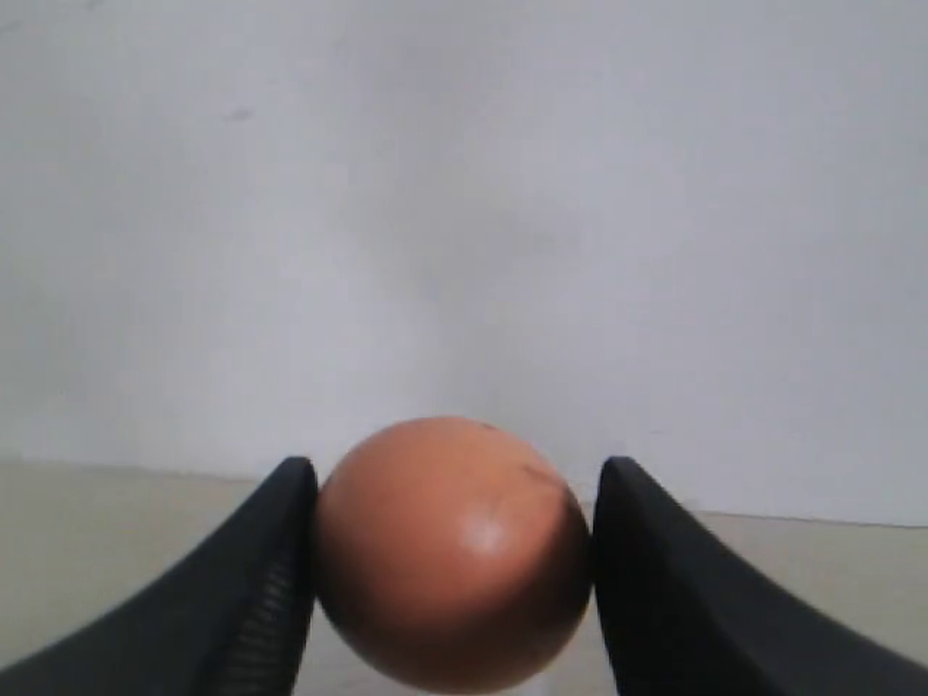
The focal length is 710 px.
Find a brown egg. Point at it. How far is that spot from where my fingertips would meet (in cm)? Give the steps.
Where the fingertips would meet: pixel (458, 509), depth ~ 12.0 cm
Brown egg: pixel (453, 535), depth ~ 9.5 cm
Forward = object depth - fingertip depth = 9.5 - 12.0 = -2.5 cm
Right of the fingertips ~ -0.1 cm
Down from the fingertips ~ -0.3 cm
Distance = sqrt(forward**2 + right**2 + down**2) = sqrt((-2.5)**2 + (-0.1)**2 + (-0.3)**2) = 2.5 cm
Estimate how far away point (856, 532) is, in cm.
45.1
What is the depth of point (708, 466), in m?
0.48
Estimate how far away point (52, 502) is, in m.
0.74
